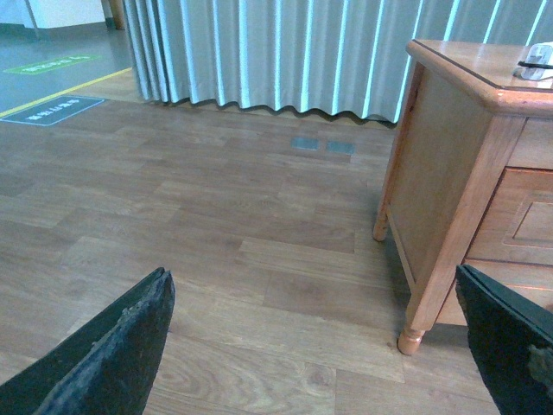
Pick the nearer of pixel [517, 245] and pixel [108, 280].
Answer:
pixel [517, 245]
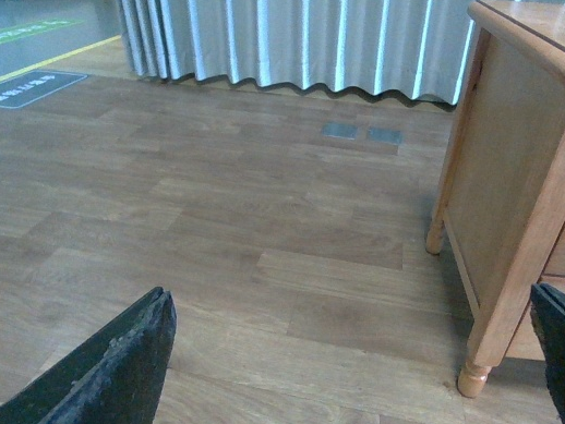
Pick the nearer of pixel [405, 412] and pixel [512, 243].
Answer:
pixel [512, 243]
